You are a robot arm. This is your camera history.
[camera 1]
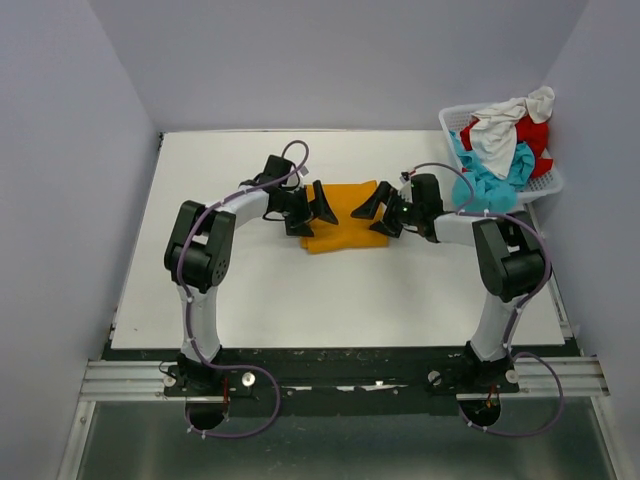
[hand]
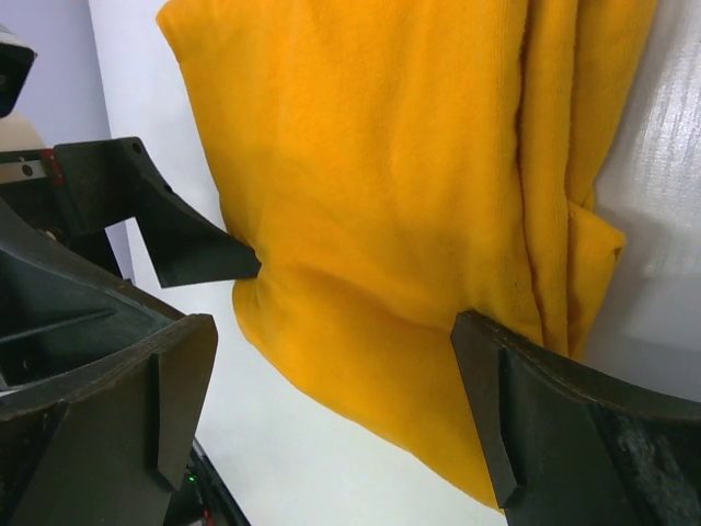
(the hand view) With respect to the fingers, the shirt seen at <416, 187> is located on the right.
